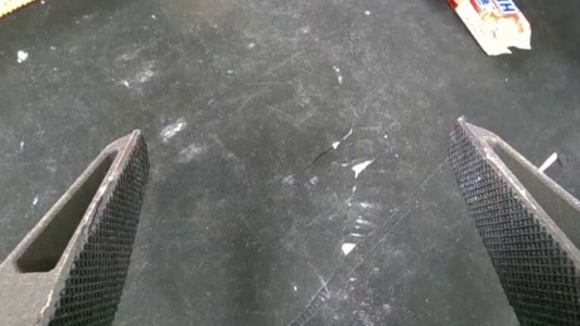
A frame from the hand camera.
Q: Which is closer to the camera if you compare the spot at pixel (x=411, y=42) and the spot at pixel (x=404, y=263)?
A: The spot at pixel (x=404, y=263).
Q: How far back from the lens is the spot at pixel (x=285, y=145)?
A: 228 millimeters.
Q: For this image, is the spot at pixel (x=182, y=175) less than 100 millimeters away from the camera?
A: No.
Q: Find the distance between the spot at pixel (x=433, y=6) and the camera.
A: 288 millimeters.
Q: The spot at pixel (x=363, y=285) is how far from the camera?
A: 214 millimeters.
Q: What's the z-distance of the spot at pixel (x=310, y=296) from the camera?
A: 205 millimeters.
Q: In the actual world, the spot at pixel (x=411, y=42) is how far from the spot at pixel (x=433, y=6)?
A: 38 millimeters.
